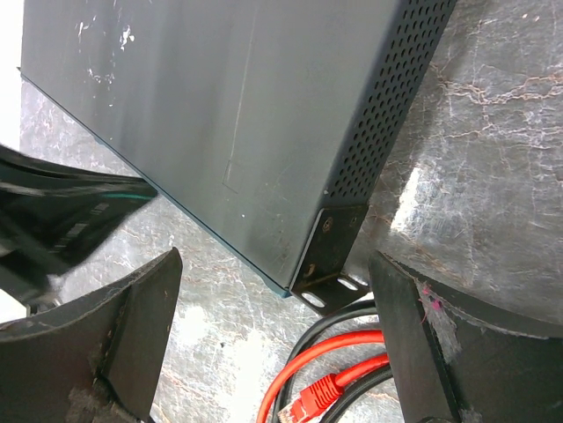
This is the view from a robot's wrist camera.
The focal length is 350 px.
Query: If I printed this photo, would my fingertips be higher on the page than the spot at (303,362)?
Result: yes
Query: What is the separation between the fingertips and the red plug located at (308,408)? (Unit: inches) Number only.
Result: 3.5
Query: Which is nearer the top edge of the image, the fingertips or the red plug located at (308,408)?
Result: the fingertips
